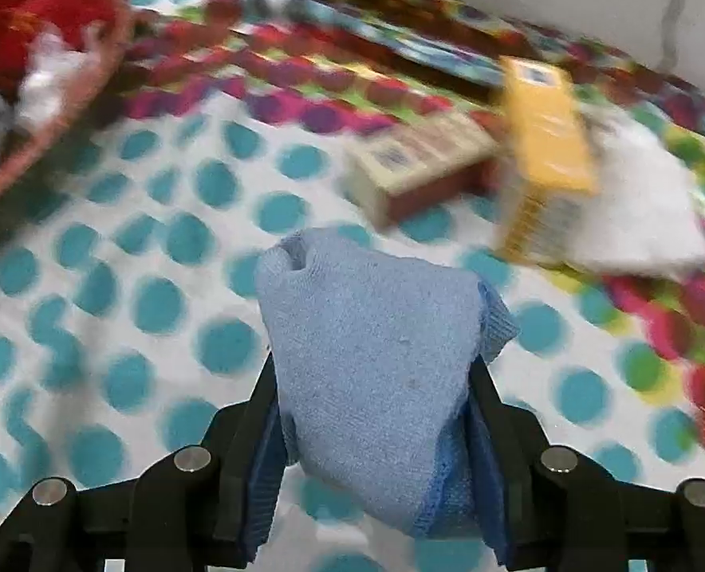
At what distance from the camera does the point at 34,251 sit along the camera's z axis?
0.202 m

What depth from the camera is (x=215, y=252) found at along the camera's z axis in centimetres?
20.7

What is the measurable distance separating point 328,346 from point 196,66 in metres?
0.252

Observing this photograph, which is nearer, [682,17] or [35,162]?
[35,162]

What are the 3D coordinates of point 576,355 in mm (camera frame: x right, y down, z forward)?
(91, 30, 185)

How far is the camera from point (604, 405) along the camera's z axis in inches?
6.80

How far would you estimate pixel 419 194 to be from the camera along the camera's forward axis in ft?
0.675

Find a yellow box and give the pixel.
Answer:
[545, 146]

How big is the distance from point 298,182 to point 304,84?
8.0cm

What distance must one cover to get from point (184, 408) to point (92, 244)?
0.303 feet

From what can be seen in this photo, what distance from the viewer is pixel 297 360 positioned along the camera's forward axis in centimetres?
9.7

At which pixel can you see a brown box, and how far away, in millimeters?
(417,171), 196 millimeters

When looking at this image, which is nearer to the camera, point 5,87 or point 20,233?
point 20,233

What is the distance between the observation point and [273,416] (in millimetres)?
91

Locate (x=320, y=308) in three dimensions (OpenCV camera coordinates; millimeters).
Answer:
(-7, 5, 101)

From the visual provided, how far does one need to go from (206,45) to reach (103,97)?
0.255 ft

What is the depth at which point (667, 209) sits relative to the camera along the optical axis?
0.583 ft

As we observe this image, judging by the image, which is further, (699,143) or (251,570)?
(699,143)

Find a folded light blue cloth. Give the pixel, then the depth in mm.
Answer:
[376,362], 95 mm

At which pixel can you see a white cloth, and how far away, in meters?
(640, 210), 0.180 meters

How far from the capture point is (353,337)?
0.098m
